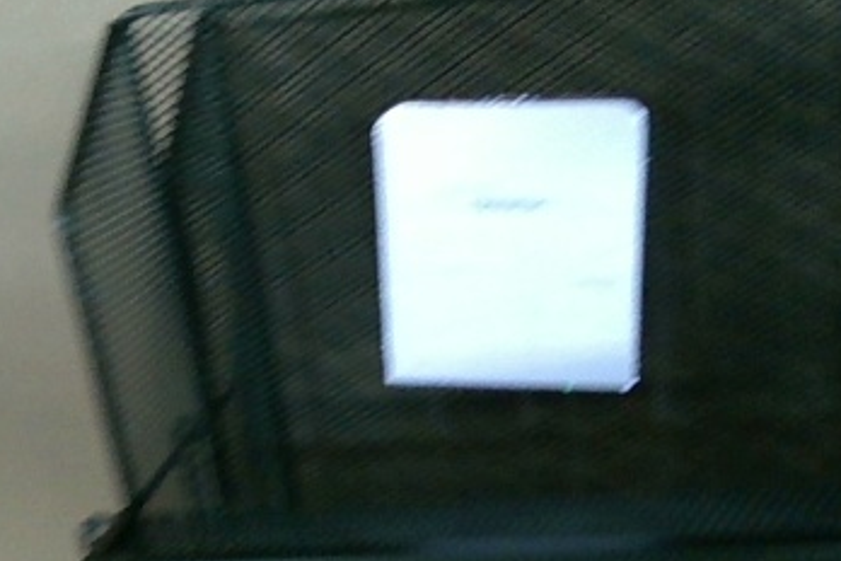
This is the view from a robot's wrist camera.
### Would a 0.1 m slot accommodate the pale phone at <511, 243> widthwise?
Yes

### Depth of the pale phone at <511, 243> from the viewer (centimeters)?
26.4 cm.

